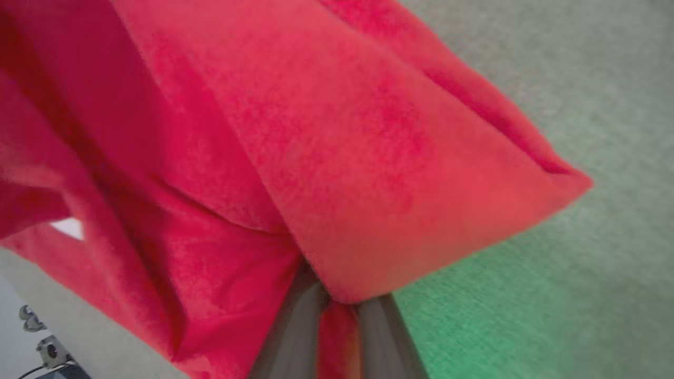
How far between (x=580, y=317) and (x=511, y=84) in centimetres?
8.8

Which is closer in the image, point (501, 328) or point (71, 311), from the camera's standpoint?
point (501, 328)

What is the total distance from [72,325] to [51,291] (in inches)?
0.88

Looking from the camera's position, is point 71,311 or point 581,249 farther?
point 71,311

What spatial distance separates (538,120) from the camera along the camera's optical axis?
91 mm

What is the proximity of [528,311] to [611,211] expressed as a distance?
4.7 centimetres

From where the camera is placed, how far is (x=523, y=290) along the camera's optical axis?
9.1cm

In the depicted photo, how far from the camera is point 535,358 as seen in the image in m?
0.091

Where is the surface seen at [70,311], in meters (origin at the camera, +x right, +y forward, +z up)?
(-0.143, 0.133, -0.066)

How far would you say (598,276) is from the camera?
0.289ft

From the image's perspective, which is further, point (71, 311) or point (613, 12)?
point (71, 311)

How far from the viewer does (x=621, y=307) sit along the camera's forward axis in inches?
3.43

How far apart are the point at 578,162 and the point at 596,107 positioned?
0.82 inches

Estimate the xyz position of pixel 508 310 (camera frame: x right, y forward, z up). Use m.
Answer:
(0.063, 0.092, -0.044)

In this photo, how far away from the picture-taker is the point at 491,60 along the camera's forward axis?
9.4 centimetres

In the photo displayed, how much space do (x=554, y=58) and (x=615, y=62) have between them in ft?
0.065

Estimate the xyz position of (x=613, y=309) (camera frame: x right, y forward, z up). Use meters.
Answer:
(0.100, 0.087, -0.043)

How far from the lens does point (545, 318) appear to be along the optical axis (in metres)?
0.090

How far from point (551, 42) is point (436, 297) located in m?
0.099

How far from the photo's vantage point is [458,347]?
0.307 feet

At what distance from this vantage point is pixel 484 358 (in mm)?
92
